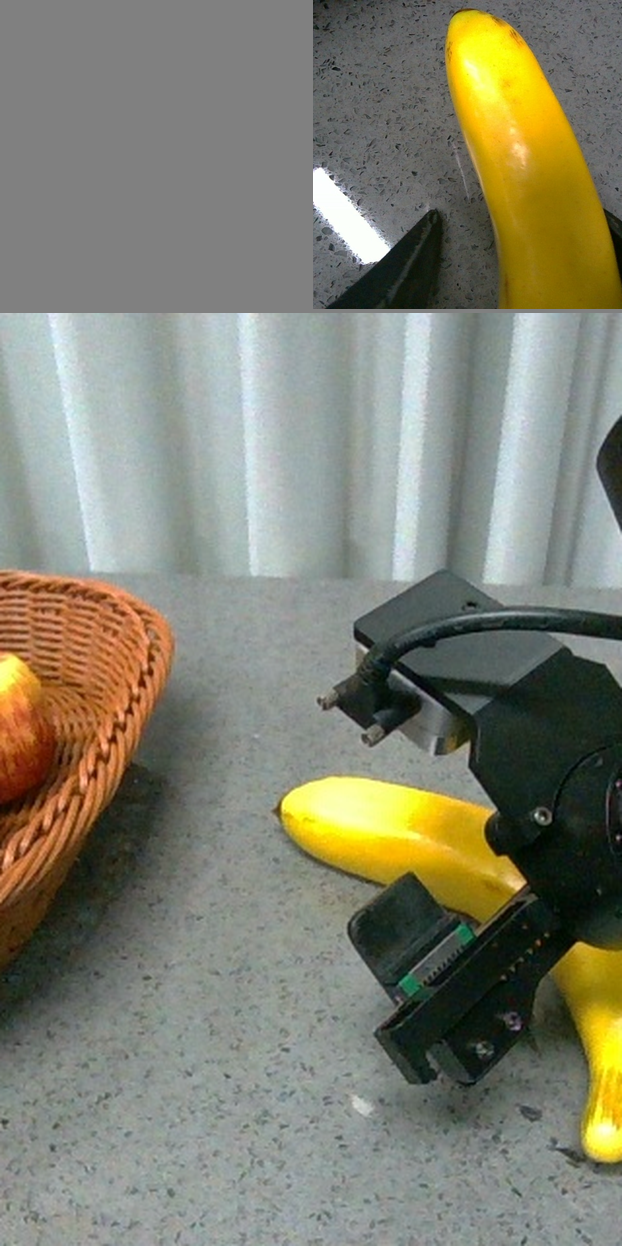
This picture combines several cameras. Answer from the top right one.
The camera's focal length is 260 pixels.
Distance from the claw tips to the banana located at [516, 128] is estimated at 0.039 meters.
